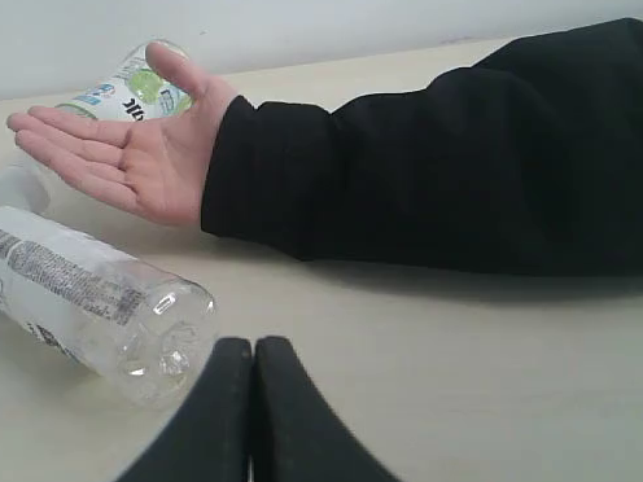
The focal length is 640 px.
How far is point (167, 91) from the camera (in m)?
0.56
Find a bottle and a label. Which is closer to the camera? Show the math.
Bottle: at (128, 319), depth ≈ 29.4 cm
Label: at (53, 277), depth ≈ 32.9 cm
Compare the depths: 29.4 < 32.9
Answer: bottle
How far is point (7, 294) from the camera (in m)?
0.35
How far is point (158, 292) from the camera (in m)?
0.30
